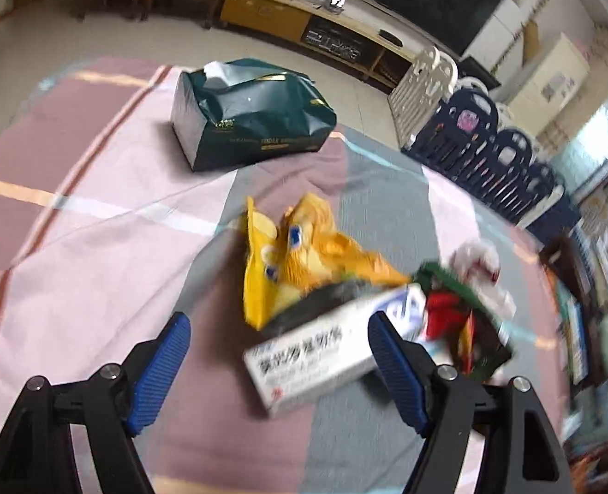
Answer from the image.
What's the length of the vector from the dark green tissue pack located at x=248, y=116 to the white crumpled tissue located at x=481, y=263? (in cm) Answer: 31.2 cm
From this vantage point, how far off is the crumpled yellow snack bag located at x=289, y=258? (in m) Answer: 0.166 m
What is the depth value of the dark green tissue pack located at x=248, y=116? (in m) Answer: 0.226 m
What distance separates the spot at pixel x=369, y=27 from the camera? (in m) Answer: 1.757 m
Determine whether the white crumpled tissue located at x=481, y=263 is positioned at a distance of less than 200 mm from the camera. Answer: nope
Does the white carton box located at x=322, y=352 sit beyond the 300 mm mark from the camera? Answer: nope
